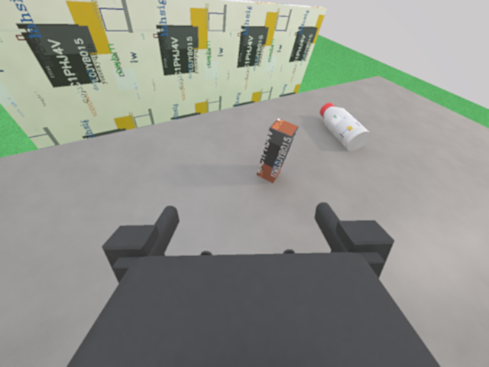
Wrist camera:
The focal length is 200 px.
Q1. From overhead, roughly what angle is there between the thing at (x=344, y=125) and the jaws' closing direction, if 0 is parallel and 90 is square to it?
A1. 74 deg

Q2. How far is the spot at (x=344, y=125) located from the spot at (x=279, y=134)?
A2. 199 mm

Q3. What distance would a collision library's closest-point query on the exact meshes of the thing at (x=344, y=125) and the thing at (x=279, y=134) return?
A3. 149 mm

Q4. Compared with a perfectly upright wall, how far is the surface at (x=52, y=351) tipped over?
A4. 90 deg

